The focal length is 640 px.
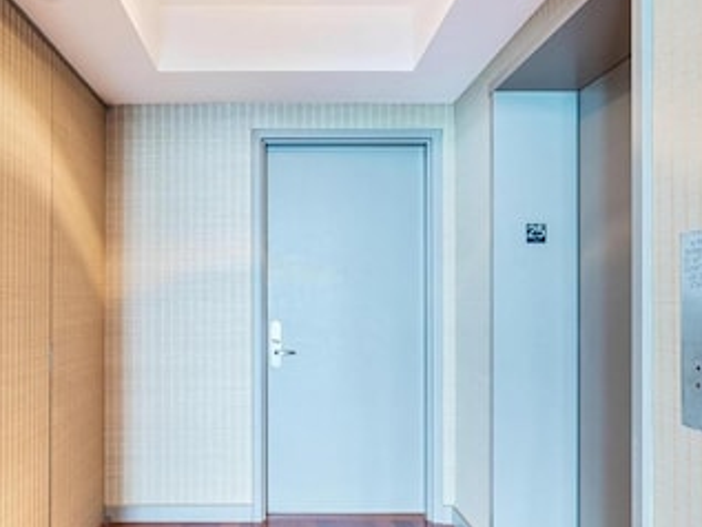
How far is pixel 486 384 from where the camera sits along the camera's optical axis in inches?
122

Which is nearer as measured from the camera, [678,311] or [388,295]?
[678,311]

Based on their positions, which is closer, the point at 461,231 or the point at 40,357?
the point at 40,357

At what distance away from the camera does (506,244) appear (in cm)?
298

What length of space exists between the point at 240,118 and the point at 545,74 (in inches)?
63.8

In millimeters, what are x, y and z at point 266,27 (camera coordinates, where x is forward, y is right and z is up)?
(3021, -411, 1099)

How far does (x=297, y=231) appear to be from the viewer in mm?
3678

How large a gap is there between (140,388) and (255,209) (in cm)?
120

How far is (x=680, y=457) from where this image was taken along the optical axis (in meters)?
1.65

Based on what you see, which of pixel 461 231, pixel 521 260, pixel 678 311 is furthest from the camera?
pixel 461 231

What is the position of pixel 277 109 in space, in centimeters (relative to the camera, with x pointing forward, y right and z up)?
(359, -43, 85)

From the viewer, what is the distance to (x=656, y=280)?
1.75 m

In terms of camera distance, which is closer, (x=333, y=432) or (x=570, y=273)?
(x=570, y=273)

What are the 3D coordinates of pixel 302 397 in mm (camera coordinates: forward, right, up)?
(3628, -296, -773)

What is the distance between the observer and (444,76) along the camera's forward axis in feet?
10.5

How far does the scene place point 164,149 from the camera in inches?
139

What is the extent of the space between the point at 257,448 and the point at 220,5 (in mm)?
2288

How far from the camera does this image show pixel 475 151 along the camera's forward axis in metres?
3.31

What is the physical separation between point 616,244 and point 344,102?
5.34 feet

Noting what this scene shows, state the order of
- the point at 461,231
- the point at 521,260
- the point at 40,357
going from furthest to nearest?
1. the point at 461,231
2. the point at 521,260
3. the point at 40,357

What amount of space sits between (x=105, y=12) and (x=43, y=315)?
1226mm

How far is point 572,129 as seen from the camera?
9.84ft

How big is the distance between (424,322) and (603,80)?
1.55 metres
